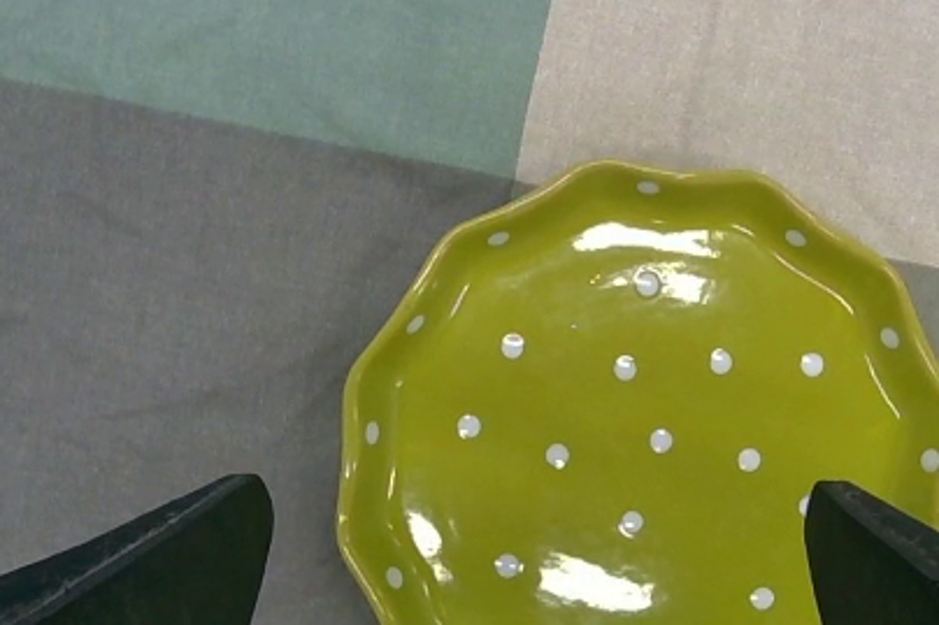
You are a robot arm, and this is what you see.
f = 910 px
Q: Where is the cloth at <180, 82> left-right relative to the gripper fingers, and how far?
A: Roughly 11.6 centimetres to the left for the cloth at <180, 82>.
Q: Robot, how far forward along the approach axis is the cloth at <180, 82> from your fingertips?
A: 16.7 centimetres forward.
Q: Distance of the plate at <605, 400> from the lens?
A: It's 29.0 centimetres away.
Q: Looking down from my wrist, is the plate at <605, 400> off to my left? (Y/N)
A: N.
